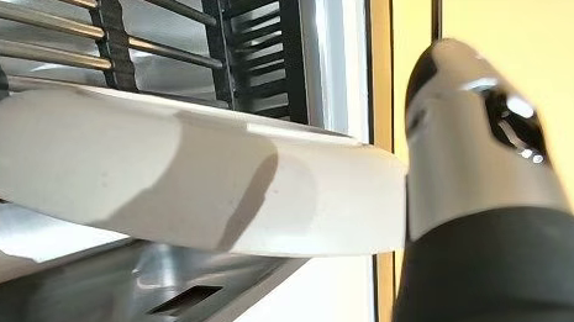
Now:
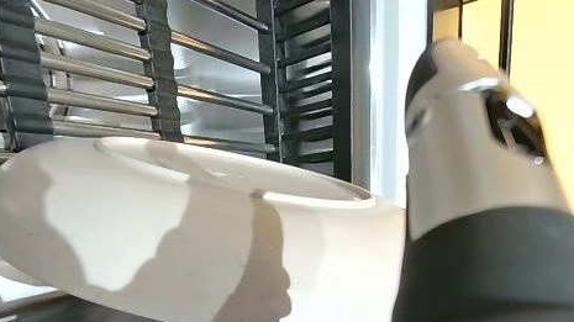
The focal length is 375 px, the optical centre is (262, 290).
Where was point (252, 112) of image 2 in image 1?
[201, 67]
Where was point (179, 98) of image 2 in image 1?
[130, 50]
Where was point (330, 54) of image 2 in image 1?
[277, 5]
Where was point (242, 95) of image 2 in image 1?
[190, 48]
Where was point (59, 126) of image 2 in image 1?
[13, 81]
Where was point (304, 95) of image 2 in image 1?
[252, 49]
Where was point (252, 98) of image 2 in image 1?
[200, 51]
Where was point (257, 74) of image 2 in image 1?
[202, 26]
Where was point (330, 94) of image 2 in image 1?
[280, 46]
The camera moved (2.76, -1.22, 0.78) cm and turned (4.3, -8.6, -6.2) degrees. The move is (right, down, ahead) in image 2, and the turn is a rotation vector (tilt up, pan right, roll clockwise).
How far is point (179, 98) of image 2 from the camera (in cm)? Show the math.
Same point in image 1: (130, 50)
Lens distortion: small
Without the rotation = (130, 50) rotated by (-4.3, 8.6, 6.2) degrees = (217, 86)
Shift in x = 217 - 179 = 38 px
Pixels from centre = 217 - 262 = -45 px
Depth = (focal length * move right - pixels from centre * move ahead) / shift = (375 * 2.76 - (-45) * 0.78) / 38 = (1035 - (-35.1)) / 38 = 1070.1 / 38 = 28.2 cm
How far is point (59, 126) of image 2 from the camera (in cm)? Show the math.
Same point in image 1: (13, 81)
Lens distortion: small
Without the rotation = (13, 81) rotated by (-4.3, 8.6, 6.2) degrees = (114, 111)
Shift in x = 114 - 59 = 55 px
Pixels from centre = 114 - 262 = -148 px
Depth = (focal length * move right - pixels from centre * move ahead) / shift = (375 * 2.76 - (-148) * 0.78) / 55 = (1035 - (-115.44)) / 55 = 1150.44 / 55 = 20.9 cm
